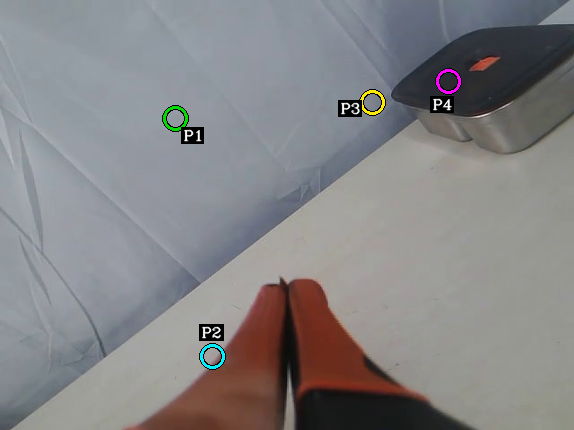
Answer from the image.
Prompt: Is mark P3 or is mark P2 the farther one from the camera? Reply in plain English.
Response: That's mark P3.

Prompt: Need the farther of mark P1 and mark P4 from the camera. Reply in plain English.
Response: Mark P1 is more distant.

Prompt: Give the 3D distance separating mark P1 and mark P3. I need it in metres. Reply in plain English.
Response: Estimated: 0.304 m.

